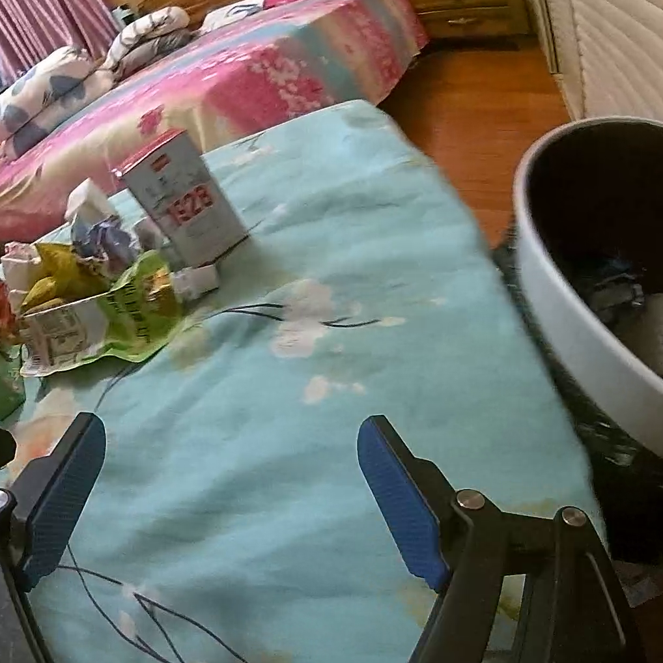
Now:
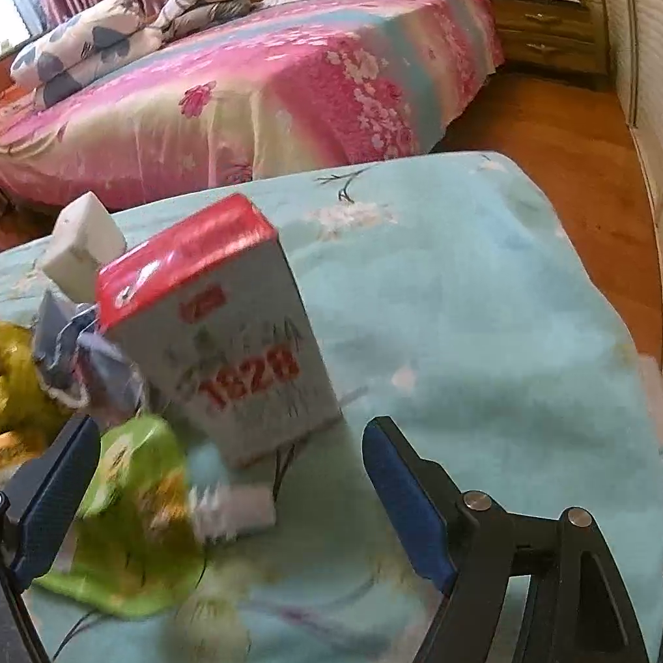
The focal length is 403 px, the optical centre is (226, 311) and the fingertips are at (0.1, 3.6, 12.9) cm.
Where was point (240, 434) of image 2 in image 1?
[194, 243]
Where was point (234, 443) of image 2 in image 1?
[191, 250]
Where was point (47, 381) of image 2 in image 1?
[82, 255]
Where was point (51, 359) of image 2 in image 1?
[85, 241]
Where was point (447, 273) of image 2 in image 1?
[307, 164]
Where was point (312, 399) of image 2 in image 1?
[227, 220]
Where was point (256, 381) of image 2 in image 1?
[194, 206]
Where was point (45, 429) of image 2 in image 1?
[82, 293]
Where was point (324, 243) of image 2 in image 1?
[237, 172]
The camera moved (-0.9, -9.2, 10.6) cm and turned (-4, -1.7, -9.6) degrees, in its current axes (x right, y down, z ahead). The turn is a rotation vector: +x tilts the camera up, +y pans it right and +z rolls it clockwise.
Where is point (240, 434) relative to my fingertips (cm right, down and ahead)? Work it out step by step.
Match in image 1: (194, 243)
Lens distortion: small
Corrected for the turn = (194, 243) rotated by (4, 1.7, 9.6) degrees = (220, 210)
Shift in y = 210 - 434 = -224 px
Pixels from centre = 210 - 311 = -101 px
Depth = (focal length × move down - pixels from centre × move ahead) / shift = (403 × (-9.2) - (-101) × 10.6) / (-224) = (-3707.6 - (-1070.6)) / (-224) = -2637 / (-224) = 11.8 cm
Right of the camera = (x - centre x) × depth / focal length = (240 - 226) × 11.8 / 403 = 0.4 cm
Down from the camera = (y - centre y) × depth / focal length = (434 - 311) × 11.8 / 403 = 3.6 cm
From the fingertips = (right, down, depth) - fingertips = (0.4, 3.6, 11.8) - (0.1, 3.6, 12.9) = (0.3, 0.0, -1.1) cm
Would the fingertips close on that exact spot? yes
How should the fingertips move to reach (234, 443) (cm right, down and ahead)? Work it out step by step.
Match in image 1: (191, 250)
Lens distortion: small
Corrected for the turn = (191, 250) rotated by (4, 1.7, 9.6) degrees = (216, 217)
Shift in y = 217 - 443 = -226 px
Pixels from centre = 217 - 311 = -94 px
Depth = (focal length × move down - pixels from centre × move ahead) / shift = (403 × (-9.2) - (-94) × 10.6) / (-226) = (-3707.6 - (-996.4)) / (-226) = -2711.2 / (-226) = 12.0 cm
Right of the camera ≈ 0.2 cm
Down from the camera ≈ 4.1 cm
From the fingertips = (right, down, depth) - fingertips = (0.2, 4.1, 12.0) - (0.1, 3.6, 12.9) = (0.1, 0.5, -0.9) cm
Would the fingertips close on that exact spot? yes
